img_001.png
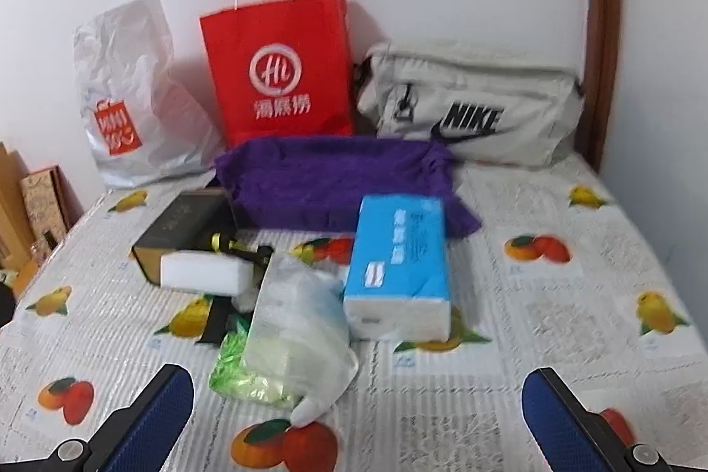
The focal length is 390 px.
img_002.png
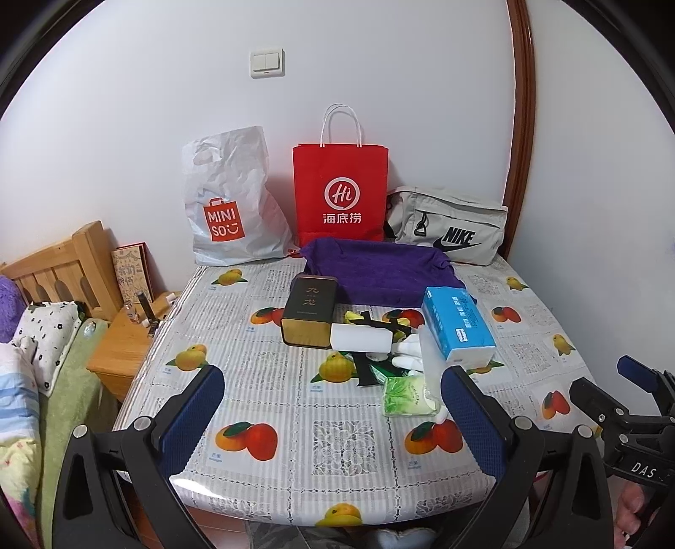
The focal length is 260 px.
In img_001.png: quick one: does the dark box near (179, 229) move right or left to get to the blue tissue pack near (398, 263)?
right
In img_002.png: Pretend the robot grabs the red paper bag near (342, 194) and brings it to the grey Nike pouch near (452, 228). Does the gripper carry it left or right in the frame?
right
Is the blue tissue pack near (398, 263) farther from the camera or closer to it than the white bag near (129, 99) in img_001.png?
closer
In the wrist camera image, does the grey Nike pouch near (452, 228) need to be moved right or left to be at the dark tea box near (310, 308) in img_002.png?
left
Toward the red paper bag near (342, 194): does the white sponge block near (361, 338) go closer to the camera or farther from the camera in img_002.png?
farther
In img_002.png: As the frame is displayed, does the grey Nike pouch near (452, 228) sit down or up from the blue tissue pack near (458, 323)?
up
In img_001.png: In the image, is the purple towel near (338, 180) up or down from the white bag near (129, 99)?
down
